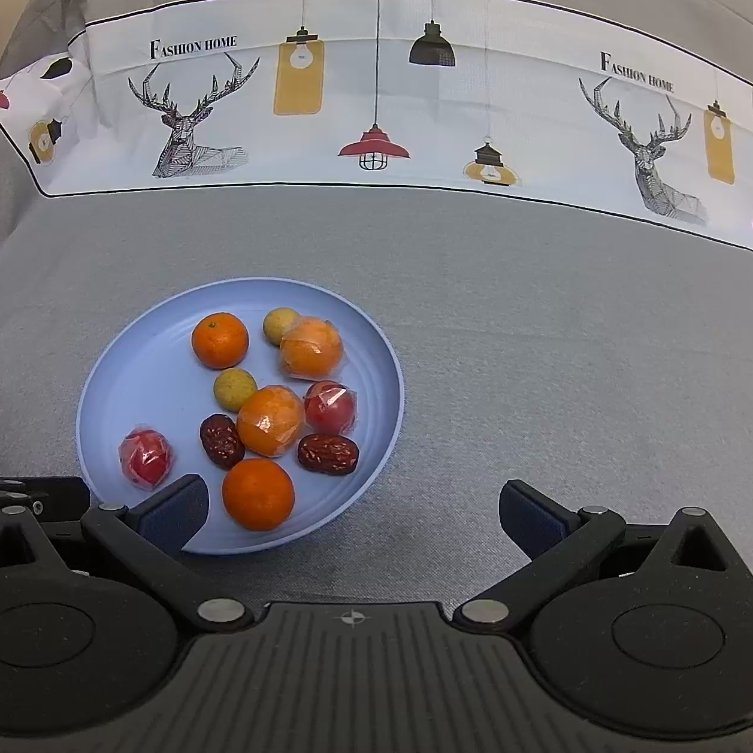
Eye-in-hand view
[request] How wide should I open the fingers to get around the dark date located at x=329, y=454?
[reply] 2.0 cm
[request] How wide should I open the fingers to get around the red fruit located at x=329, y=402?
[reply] 2.8 cm
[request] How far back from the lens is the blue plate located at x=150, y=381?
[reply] 28.1 cm
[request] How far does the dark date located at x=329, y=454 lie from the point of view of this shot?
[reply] 23.5 cm
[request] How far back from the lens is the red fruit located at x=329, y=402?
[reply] 24.4 cm
